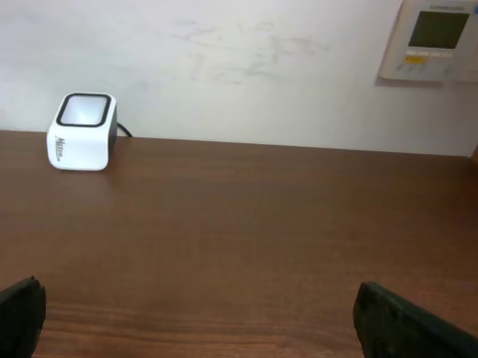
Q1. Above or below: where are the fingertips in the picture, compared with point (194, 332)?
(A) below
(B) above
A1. B

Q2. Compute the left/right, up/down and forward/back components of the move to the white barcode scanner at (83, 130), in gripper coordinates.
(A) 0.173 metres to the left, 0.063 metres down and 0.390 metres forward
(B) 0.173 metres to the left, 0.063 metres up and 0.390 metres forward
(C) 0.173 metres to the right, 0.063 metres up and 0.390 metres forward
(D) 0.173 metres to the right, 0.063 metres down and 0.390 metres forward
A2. A

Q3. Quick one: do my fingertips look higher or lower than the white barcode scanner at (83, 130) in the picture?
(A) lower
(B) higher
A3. A

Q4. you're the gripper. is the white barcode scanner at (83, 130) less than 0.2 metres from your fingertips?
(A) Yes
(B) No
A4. B

